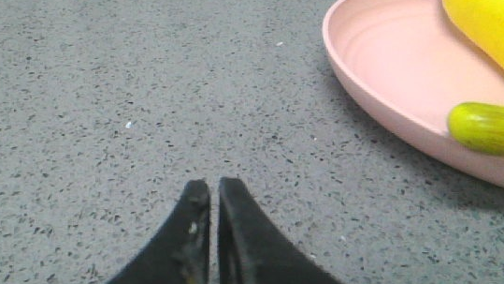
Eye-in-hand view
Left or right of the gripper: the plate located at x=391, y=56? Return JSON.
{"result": "right"}
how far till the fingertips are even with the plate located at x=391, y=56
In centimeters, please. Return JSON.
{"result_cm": 16.8}
